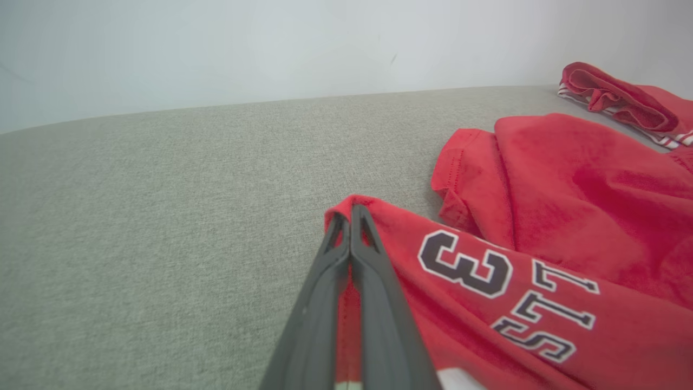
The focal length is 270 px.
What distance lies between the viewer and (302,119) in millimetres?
275

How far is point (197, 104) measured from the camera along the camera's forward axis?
0.440 meters

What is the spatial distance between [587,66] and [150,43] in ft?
2.042

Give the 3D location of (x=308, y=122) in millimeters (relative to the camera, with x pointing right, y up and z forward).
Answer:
(-40, 86, 269)

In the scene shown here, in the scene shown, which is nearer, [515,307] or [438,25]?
[515,307]

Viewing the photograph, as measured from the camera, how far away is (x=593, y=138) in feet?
0.567

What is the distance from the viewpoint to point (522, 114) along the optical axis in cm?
30.9

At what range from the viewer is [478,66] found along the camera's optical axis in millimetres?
539

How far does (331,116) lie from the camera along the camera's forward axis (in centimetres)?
28.5

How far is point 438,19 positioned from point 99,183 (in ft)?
1.788

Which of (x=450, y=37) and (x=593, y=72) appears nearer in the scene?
(x=593, y=72)

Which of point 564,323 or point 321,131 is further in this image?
point 321,131

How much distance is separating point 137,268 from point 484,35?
25.38 inches

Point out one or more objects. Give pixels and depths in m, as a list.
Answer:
- shorts (542, 216): 0.149 m

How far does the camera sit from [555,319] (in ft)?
0.306

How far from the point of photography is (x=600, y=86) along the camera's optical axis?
32.8 cm

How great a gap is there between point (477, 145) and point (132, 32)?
481 mm

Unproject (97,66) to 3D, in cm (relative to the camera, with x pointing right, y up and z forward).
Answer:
(-37.1, 20.7, 36.4)
